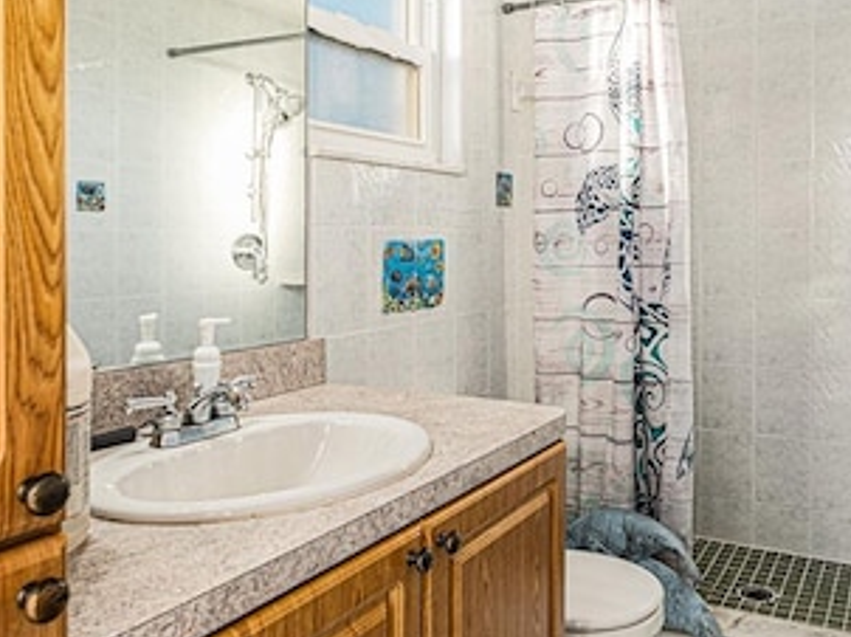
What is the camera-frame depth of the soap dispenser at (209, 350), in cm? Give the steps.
Edges: (213, 317), (203, 393)
Actual size across the view ≈ 13.6 cm
Size in pixels = √((213 − 203)² + (393 − 317)²) = 77 px
Focal length ≈ 810 px
Distance = focal length × actual size / size in pixels = 810 × 13.6 / 77 = 143.1 cm
